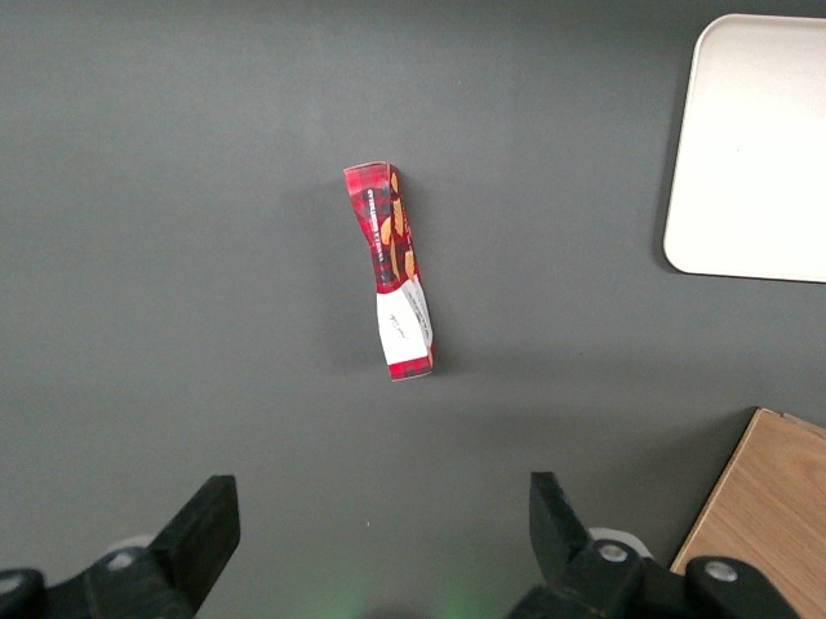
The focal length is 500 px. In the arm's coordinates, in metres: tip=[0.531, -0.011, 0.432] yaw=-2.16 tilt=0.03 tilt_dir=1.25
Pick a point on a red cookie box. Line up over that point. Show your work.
Red cookie box: pixel (394, 271)
Going straight down, the gripper lands at: (413, 311)
Gap right in the image ≈ -0.018 m
Gap up in the image ≈ 0.038 m
Image right, in the arm's axes = (cos(yaw), sin(yaw)) = (cos(-2.16), sin(-2.16)) = (-0.556, -0.831)
Image up, in the arm's axes = (-sin(yaw), cos(yaw)) = (0.831, -0.556)
Move = gap right × image right + gap up × image up = -0.018 × (-0.556, -0.831) + 0.038 × (0.831, -0.556) = (0.042, -0.006) m
Goal = tip + move = (0.531, -0.011) + (0.042, -0.006) = (0.573, -0.017) m
Distance to move = √(0.042² + (-0.006)²) = 0.042 m
Already lined up (within 0.02 m)? 0.042 ≥ 0.02, so no
